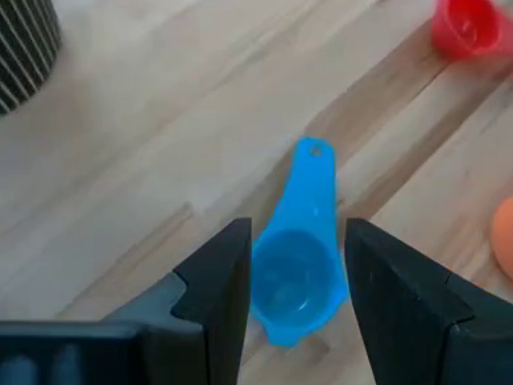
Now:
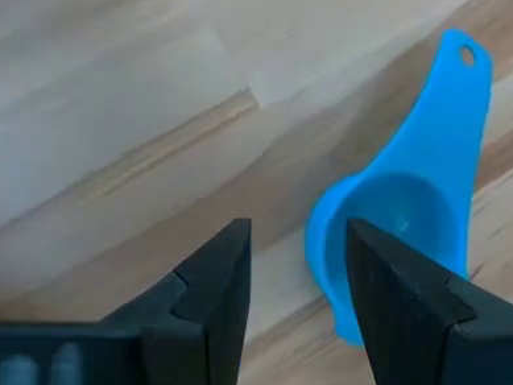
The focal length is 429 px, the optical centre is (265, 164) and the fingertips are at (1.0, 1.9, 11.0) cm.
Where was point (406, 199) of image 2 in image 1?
[294, 249]
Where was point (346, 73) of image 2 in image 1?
[247, 180]
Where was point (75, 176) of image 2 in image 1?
[89, 280]
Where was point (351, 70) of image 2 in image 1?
[250, 177]
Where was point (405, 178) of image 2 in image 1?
[289, 235]
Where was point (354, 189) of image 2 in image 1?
[257, 249]
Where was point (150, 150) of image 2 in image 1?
[133, 255]
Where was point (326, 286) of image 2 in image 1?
[261, 317]
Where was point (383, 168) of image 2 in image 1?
[272, 231]
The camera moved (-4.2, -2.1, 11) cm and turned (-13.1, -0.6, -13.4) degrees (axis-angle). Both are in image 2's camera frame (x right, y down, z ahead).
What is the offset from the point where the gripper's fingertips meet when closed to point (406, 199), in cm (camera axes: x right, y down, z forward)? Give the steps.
In image 1: (294, 249)
Lens distortion: small
Without the rotation = (294, 249) rotated by (13.1, 0.6, 13.4) degrees = (289, 156)
Disparity in x = 289 - 406 = -117 px
Pixels from centre = 289 - 265 = 24 px
Depth = (focal length · move right - pixels from centre · move ahead) / disparity = (429 · (-4.2) - 24 · 11) / (-117) = (-1801.8 - 264) / (-117) = -2065.8 / (-117) = 17.7 cm
Right of the camera = (x - centre x) · depth / focal length = (406 - 265) · 17.7 / 429 = 5.8 cm
Down from the camera = (y - centre y) · depth / focal length = (199 - 164) · 17.7 / 429 = 1.4 cm
Offset = (right, down, depth) - fingertips = (5.8, 1.4, 17.7) - (1.0, 1.9, 11.0) = (4.8, -0.5, 6.7) cm
Between the fingers? no
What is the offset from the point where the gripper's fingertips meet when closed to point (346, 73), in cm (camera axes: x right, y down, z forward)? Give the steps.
In image 1: (247, 180)
Lens distortion: small
Without the rotation = (247, 180) rotated by (13.1, 0.6, 13.4) degrees = (260, 78)
Disparity in x = 260 - 346 = -86 px
Pixels from centre = 260 - 265 = -5 px
Depth = (focal length · move right - pixels from centre · move ahead) / disparity = (429 · (-4.2) - (-5) · 11) / (-86) = (-1801.8 - (-55)) / (-86) = -1746.8 / (-86) = 20.3 cm
Right of the camera = (x - centre x) · depth / focal length = (346 - 265) · 20.3 / 429 = 3.8 cm
Down from the camera = (y - centre y) · depth / focal length = (73 - 164) · 20.3 / 429 = -4.3 cm
Offset = (right, down, depth) - fingertips = (3.8, -4.3, 20.3) - (1.0, 1.9, 11.0) = (2.8, -6.2, 9.3) cm
Between the fingers? no
